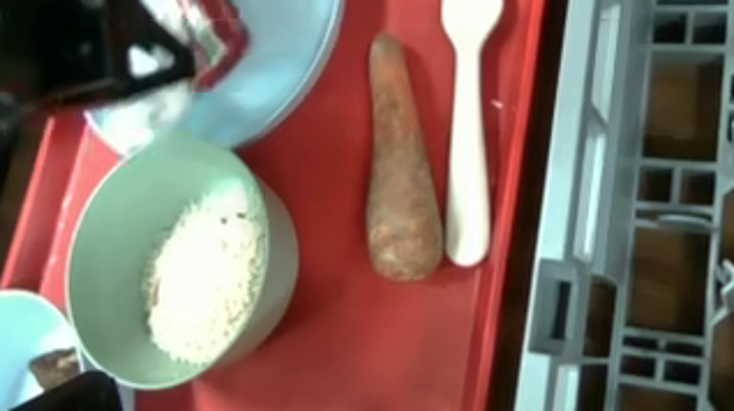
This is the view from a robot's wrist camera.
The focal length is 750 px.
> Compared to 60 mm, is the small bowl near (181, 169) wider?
Yes.
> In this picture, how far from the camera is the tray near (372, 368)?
The camera is 354 mm from the tray near (372, 368).
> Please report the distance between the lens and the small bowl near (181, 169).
Roughly 387 mm.
